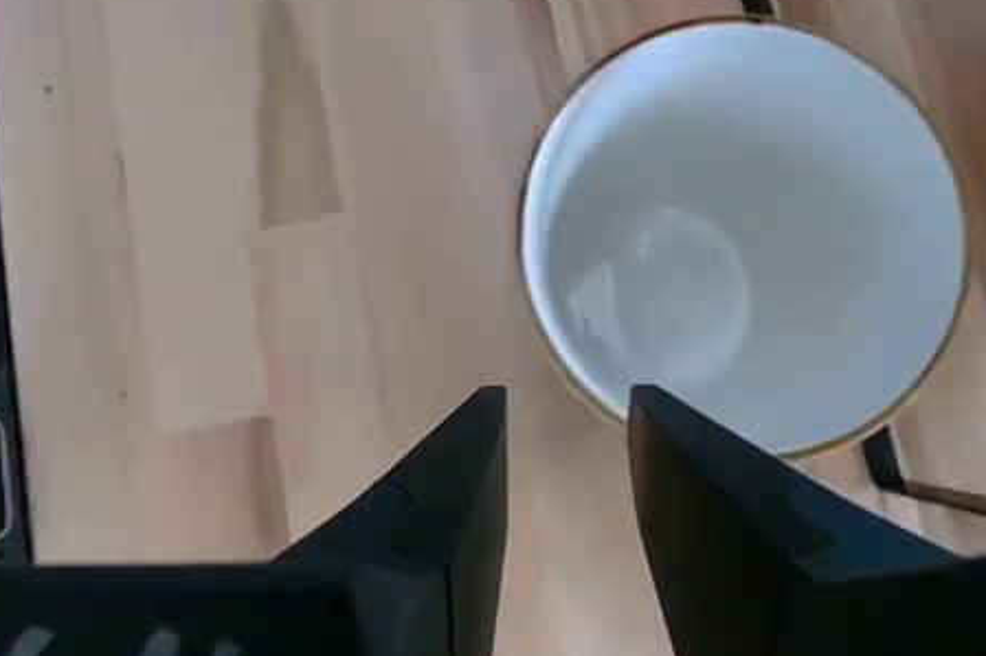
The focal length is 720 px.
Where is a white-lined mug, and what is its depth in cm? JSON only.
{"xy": [659, 224], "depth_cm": 26.3}
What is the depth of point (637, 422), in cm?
10.0
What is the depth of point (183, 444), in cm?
26.0
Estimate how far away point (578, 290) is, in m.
0.26
